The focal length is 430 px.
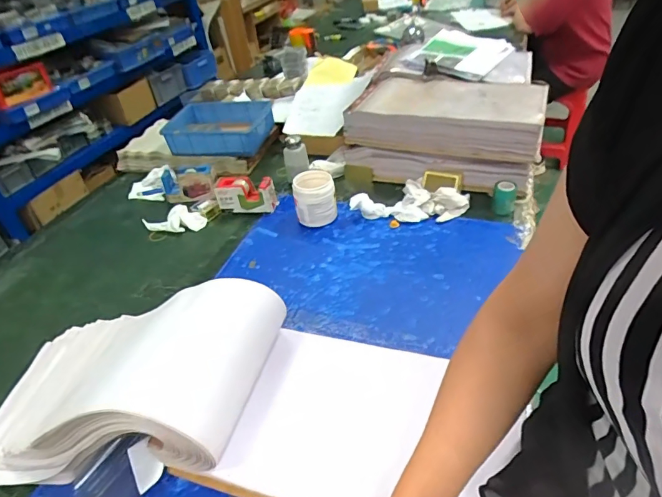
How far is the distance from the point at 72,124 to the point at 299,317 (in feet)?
5.788

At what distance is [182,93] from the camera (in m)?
2.387

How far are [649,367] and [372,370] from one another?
1.686 feet

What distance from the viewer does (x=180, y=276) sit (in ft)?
3.009

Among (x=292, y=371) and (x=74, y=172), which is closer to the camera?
(x=292, y=371)

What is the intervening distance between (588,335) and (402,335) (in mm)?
531

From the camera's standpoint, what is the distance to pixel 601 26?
2.151 metres

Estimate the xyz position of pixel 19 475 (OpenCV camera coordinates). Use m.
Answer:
(-0.437, 0.319, 0.598)

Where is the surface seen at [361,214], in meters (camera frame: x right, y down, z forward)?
(0.074, -0.082, 1.023)

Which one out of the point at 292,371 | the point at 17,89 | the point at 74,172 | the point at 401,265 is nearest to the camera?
the point at 292,371

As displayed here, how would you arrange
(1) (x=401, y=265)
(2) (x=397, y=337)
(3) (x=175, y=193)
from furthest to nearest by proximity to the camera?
(3) (x=175, y=193), (1) (x=401, y=265), (2) (x=397, y=337)

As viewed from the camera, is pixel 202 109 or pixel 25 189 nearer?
pixel 202 109

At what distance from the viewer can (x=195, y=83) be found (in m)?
2.483

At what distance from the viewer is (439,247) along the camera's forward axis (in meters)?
0.924

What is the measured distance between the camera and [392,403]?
63.3 cm

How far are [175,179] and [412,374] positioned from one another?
82.8 cm

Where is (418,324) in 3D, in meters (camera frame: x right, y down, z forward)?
(0.157, 0.137, 0.766)

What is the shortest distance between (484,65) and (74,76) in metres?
1.736

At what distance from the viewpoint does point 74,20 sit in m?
1.752

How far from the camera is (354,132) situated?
1.094m

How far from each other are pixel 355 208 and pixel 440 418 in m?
0.663

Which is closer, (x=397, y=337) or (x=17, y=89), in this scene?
(x=397, y=337)

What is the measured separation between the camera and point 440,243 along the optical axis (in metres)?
0.931
